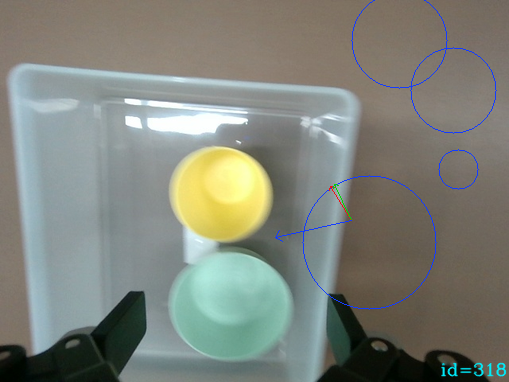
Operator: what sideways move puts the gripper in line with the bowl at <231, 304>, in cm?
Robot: 2.0 cm to the left.
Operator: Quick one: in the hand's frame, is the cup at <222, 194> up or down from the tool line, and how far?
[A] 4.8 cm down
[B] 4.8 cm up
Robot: B
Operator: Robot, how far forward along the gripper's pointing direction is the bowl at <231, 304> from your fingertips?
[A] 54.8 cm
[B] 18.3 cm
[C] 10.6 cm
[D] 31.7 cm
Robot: B
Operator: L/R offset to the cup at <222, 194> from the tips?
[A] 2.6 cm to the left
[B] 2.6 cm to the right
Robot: A
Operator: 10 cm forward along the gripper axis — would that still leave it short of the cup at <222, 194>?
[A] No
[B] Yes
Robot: B
